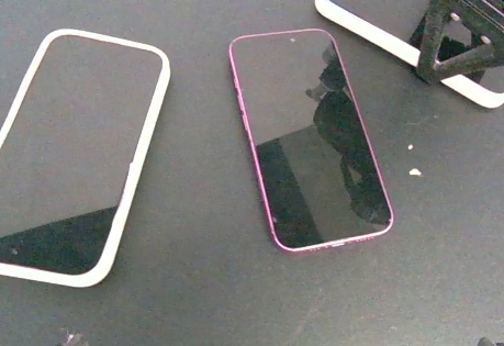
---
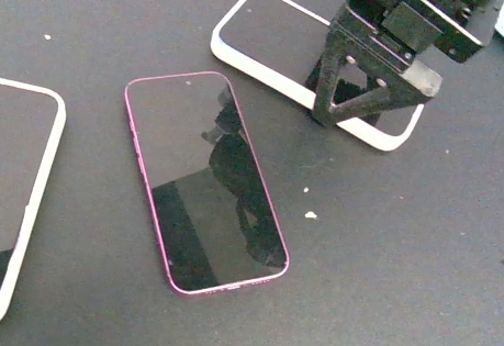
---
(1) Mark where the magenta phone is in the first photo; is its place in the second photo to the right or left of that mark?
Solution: left
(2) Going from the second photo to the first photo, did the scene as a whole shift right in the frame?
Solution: yes
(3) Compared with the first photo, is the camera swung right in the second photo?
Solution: yes
